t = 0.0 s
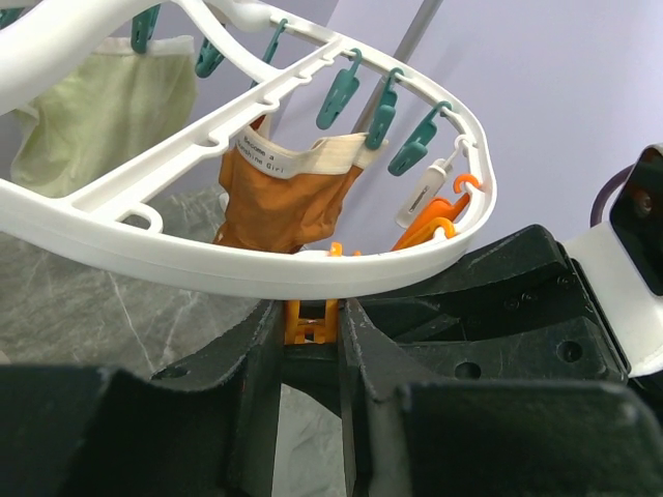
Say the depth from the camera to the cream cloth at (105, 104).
~16.4 inches.

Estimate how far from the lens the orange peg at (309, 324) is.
~6.1 inches.

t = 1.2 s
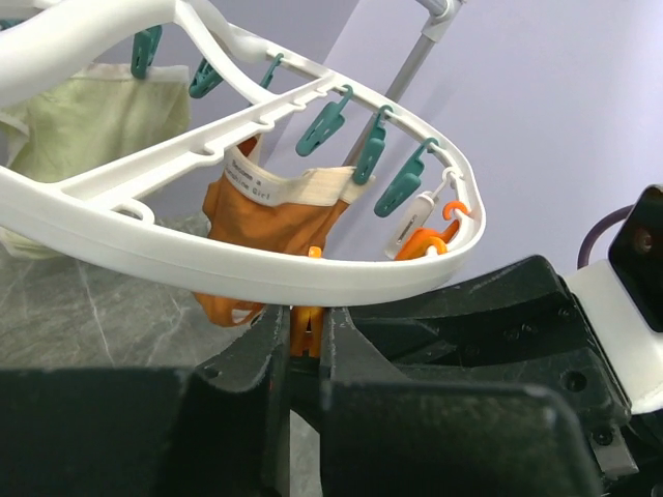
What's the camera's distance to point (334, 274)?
~4.9 inches.

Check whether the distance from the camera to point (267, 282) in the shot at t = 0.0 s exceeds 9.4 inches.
No.

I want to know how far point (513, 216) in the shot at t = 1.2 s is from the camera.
~25.7 inches.

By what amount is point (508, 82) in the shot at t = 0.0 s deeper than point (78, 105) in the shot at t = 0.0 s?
~7.7 inches.

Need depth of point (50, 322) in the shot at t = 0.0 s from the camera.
~19.6 inches.

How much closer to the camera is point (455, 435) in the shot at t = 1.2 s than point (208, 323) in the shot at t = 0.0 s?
22.8 inches.

